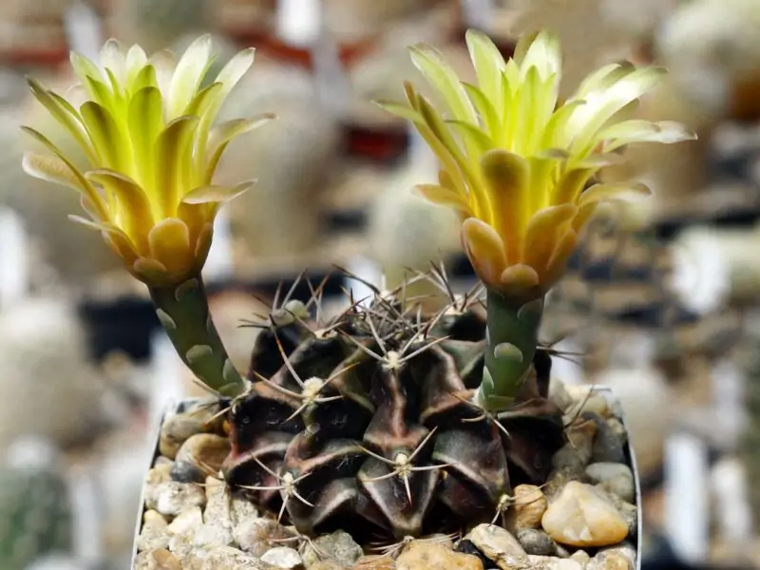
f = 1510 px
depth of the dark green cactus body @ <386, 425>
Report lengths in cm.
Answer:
about 22.3 centimeters
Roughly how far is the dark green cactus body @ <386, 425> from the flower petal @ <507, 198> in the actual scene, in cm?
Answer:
about 4.1 centimeters
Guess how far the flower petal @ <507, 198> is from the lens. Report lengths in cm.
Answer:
about 20.4 centimeters
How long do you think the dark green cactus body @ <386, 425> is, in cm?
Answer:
about 4.9 centimeters
